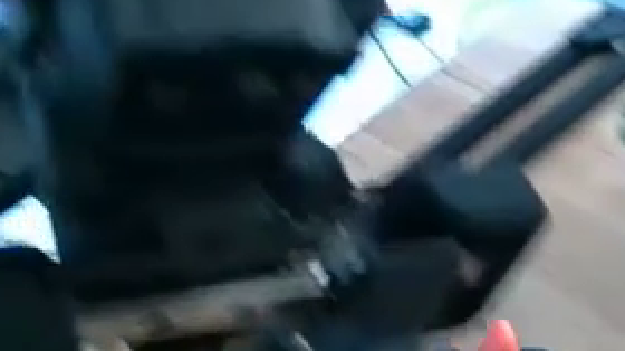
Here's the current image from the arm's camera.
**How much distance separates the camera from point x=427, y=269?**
186 millimetres

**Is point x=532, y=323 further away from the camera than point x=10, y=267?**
yes

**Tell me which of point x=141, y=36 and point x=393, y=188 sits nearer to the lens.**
point x=141, y=36

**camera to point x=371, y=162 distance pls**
667 millimetres

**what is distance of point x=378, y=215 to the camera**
200 millimetres

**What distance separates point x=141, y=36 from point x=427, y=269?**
93 millimetres

